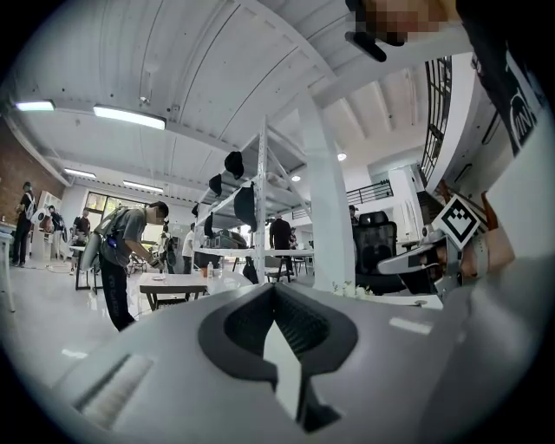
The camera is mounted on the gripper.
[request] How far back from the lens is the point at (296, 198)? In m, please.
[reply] around 1.041 m
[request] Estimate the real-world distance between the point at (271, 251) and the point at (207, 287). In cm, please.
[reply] around 100.3 cm
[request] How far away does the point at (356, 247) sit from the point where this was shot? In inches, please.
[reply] around 55.7 in
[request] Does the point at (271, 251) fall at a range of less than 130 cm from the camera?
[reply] yes
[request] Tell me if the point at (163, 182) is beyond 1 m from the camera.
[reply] yes
